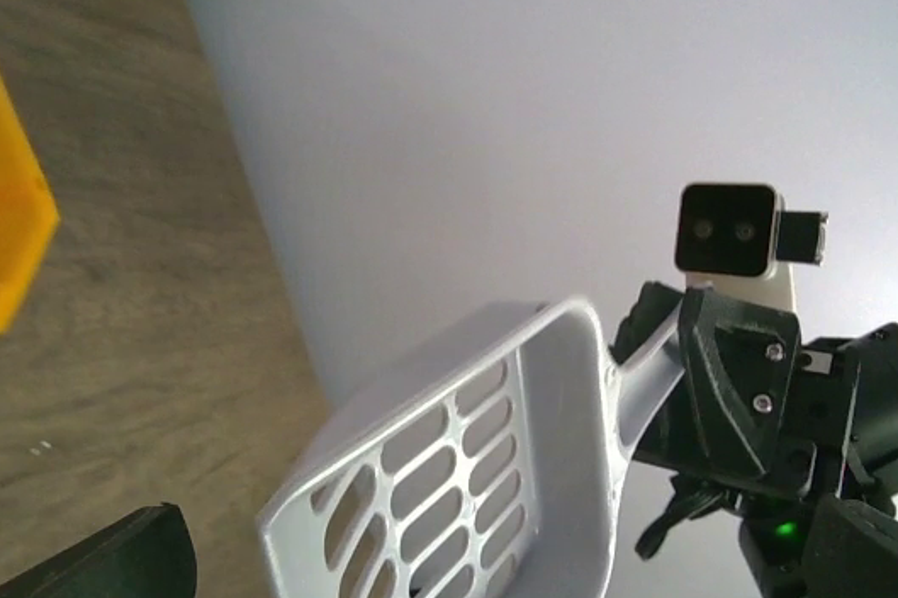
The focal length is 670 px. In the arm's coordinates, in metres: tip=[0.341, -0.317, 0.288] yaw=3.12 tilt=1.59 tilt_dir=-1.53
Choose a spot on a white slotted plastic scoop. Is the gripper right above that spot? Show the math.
White slotted plastic scoop: at (438, 532)
Spot straight below the gripper: left of the image
Gap right in the image ≈ 0.025 m
Gap up in the image ≈ 0.039 m
Image right, in the arm's axes = (cos(yaw), sin(yaw)) = (cos(3.12), sin(3.12)) = (-1.000, 0.022)
Image up, in the arm's axes = (-sin(yaw), cos(yaw)) = (-0.022, -1.000)
Move = gap right × image right + gap up × image up = 0.025 × (-1.000, 0.022) + 0.039 × (-0.022, -1.000) = (-0.026, -0.038) m
Goal = tip + move = (0.341, -0.317) + (-0.026, -0.038) = (0.315, -0.355) m
Distance to move = √((-0.026)² + (-0.038)²) = 0.046 m
Lined up (within 0.02 m)? 0.046 ≥ 0.02, so no
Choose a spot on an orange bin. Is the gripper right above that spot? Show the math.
Orange bin: at (0, 208)
Spot straight below the gripper: left of the image
Gap right in the image ≈ -0.074 m (measured parallel to the ground, though from here the point appears right of the landing spot)
Gap up in the image ≈ 0.213 m
Image right, in the arm's axes = (cos(yaw), sin(yaw)) = (cos(3.12), sin(3.12)) = (-1.000, 0.022)
Image up, in the arm's axes = (-sin(yaw), cos(yaw)) = (-0.022, -1.000)
Move = gap right × image right + gap up × image up = -0.074 × (-1.000, 0.022) + 0.213 × (-0.022, -1.000) = (0.069, -0.215) m
Goal = tip + move = (0.341, -0.317) + (0.069, -0.215) = (0.410, -0.532) m
Distance to move = √(0.069² + (-0.215)²) = 0.226 m
Lined up (within 0.02 m)? 0.226 ≥ 0.02, so no
